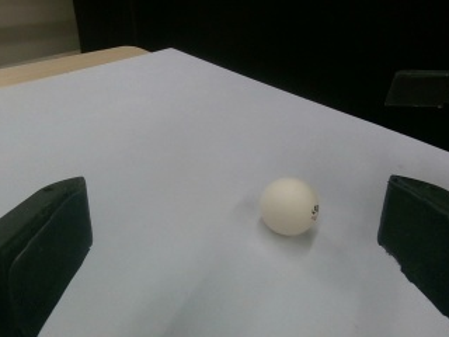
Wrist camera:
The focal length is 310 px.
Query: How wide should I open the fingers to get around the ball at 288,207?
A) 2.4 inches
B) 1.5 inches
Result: B) 1.5 inches
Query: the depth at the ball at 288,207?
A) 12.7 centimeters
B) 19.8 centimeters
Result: B) 19.8 centimeters
